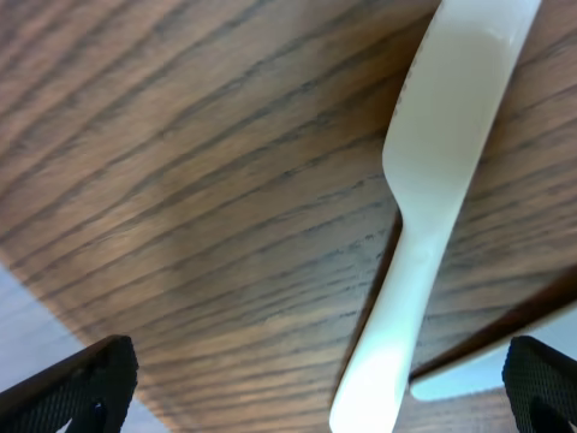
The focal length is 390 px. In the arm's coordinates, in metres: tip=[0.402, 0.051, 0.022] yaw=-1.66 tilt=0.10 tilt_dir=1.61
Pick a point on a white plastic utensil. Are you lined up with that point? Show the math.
White plastic utensil: at (465, 60)
Going straight down, the gripper lands at: (323, 284)
Gap right in the picture ≈ 0.032 m
Gap up in the picture ≈ 0.066 m
Picture right, in the arm's axes = (cos(yaw), sin(yaw)) = (cos(-1.66), sin(-1.66)) = (-0.089, -0.996)
Picture up, in the arm's axes = (-sin(yaw), cos(yaw)) = (0.996, -0.089)
Move = gap right × picture right + gap up × picture up = 0.032 × (-0.089, -0.996) + 0.066 × (0.996, -0.089) = (0.063, -0.038) m
New position = tip + move = (0.402, 0.051) + (0.063, -0.038) = (0.465, 0.013) m
Distance to move = √(0.063² + (-0.038)²) = 0.074 m
Lined up (within 0.02 m)? 0.074 ≥ 0.02, so no
